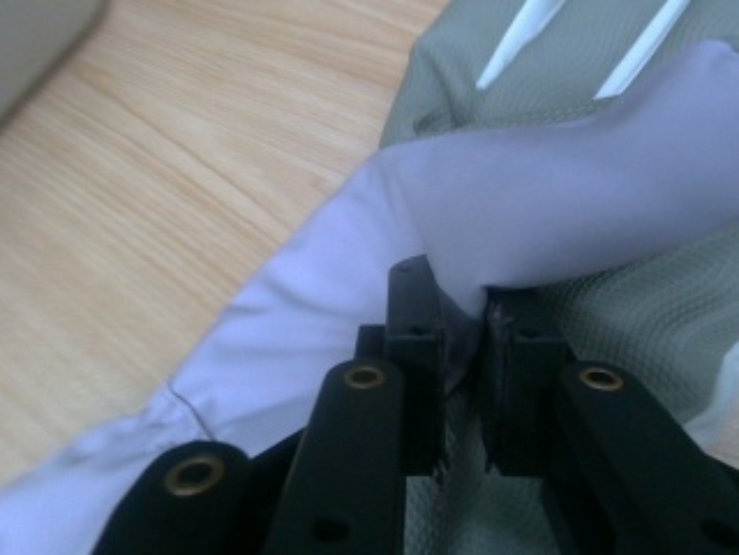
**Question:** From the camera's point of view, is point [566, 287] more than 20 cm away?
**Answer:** nope

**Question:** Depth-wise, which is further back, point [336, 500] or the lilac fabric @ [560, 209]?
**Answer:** the lilac fabric @ [560, 209]

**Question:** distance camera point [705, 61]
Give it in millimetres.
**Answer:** 73 mm

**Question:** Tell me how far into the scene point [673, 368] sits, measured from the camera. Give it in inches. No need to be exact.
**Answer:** 4 in

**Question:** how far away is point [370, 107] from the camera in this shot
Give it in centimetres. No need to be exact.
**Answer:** 16 cm

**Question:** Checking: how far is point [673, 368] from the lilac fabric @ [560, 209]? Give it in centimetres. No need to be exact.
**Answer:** 4 cm

